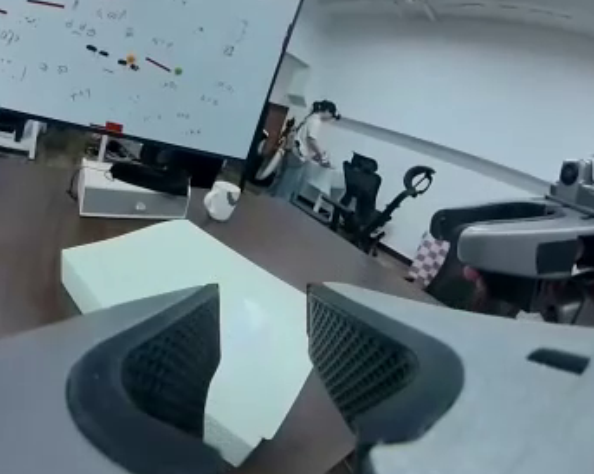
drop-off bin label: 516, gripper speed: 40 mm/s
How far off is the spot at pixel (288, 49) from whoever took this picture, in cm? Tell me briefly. The spot at pixel (288, 49) sits about 308 centimetres away.
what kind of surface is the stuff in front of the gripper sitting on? A dark brown tabletop
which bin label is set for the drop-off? The drop-off bin label is 516.
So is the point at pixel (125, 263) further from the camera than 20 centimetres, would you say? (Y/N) Y
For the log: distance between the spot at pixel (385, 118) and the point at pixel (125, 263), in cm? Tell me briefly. Around 346 centimetres.
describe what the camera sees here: A gripper's two jaws are over a pale box-like object on a dark table, with a white cup, a whiteboard with writing and magnets, office chairs and a person standing in the background.
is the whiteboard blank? No, it has writing and some magnets on it.
